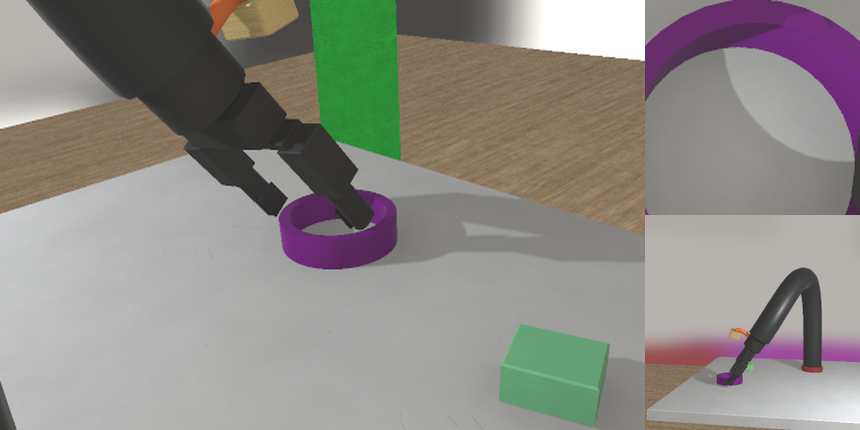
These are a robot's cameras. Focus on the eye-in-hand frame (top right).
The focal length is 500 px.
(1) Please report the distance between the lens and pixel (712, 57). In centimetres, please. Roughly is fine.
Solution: About 17 cm.
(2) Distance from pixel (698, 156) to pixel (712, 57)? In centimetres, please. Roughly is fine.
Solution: Approximately 3 cm.
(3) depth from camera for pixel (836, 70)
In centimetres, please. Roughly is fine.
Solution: 16 cm.
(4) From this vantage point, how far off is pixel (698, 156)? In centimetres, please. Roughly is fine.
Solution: It's roughly 16 cm from the lens.
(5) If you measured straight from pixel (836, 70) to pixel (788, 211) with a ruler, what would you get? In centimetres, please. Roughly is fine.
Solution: They're about 5 cm apart.
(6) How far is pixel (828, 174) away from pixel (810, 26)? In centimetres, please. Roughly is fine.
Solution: I'd say 5 cm.
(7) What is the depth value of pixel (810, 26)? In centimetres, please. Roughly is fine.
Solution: 15 cm, roughly.
